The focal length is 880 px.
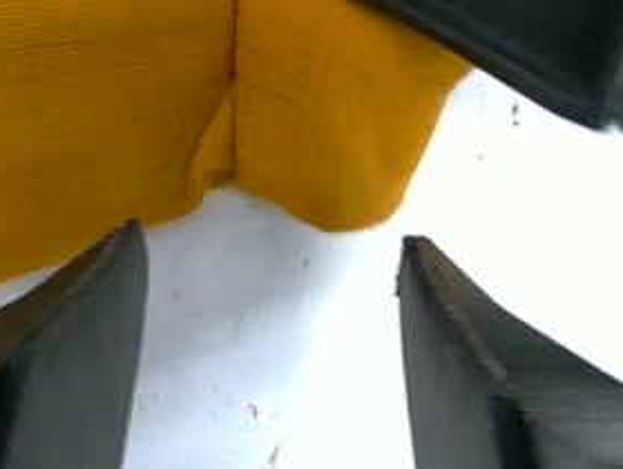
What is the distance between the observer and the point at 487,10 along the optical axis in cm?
14.5

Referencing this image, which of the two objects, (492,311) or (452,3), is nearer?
(492,311)

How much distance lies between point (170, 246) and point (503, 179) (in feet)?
0.319

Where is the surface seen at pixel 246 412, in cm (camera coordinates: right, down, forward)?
(-1.5, 4.1, 21.0)

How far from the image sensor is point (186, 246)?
0.193 meters

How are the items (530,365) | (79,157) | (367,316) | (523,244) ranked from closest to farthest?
1. (530,365)
2. (79,157)
3. (367,316)
4. (523,244)

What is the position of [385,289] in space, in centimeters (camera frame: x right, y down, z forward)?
(1.9, 1.4, 22.5)

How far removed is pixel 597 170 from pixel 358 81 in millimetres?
116

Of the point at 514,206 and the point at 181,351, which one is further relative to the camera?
the point at 514,206

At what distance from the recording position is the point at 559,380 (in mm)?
87

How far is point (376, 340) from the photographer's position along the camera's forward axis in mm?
226

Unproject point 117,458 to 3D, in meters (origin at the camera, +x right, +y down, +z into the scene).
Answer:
(-0.028, 0.032, 0.130)

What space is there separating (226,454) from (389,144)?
84mm

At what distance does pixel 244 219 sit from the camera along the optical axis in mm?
199

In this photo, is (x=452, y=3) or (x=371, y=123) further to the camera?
(x=371, y=123)

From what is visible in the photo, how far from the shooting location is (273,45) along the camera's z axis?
6.92 inches

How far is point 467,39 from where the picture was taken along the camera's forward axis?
146mm

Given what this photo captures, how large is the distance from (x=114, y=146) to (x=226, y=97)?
0.027m

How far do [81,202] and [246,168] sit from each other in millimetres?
36

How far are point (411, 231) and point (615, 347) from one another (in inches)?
3.74

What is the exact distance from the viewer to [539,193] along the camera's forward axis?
0.810 feet

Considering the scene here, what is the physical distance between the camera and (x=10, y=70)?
0.158m

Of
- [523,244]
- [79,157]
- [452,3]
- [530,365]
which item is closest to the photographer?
[530,365]
